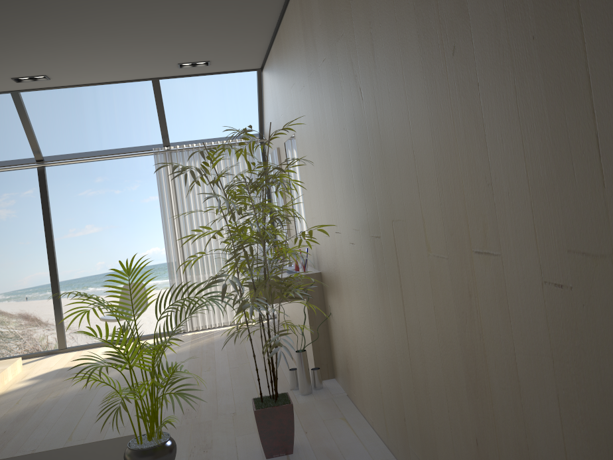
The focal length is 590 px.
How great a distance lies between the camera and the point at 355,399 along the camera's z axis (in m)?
3.72

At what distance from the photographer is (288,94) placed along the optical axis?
4.64m

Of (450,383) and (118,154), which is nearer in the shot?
(450,383)

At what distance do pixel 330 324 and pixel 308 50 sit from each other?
1887mm

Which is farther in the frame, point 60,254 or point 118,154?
point 60,254

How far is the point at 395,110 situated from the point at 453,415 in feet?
3.68

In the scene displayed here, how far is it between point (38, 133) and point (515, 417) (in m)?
16.3

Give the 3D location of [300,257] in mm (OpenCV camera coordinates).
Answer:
(-30, 141, 3091)

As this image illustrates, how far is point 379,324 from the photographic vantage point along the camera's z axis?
9.56 feet

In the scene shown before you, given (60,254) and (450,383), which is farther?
(60,254)

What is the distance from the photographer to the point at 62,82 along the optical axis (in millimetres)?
5639

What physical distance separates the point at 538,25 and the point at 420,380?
1.55 metres

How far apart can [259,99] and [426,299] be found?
181 inches

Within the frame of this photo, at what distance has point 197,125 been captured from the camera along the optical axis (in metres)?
16.7

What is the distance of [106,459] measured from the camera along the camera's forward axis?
3703 mm

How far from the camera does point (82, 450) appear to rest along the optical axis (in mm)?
3676

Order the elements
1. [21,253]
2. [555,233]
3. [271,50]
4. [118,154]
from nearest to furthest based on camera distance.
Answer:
[555,233], [271,50], [118,154], [21,253]

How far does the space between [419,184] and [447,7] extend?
0.65 meters

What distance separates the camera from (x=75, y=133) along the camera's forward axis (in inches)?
630

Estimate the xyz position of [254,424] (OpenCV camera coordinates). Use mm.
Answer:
(-315, 1171, 3637)

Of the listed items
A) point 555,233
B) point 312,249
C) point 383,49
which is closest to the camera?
point 555,233

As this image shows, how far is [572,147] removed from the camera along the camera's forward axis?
121 cm

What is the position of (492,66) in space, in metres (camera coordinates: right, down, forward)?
(0.47, -0.42, 1.47)
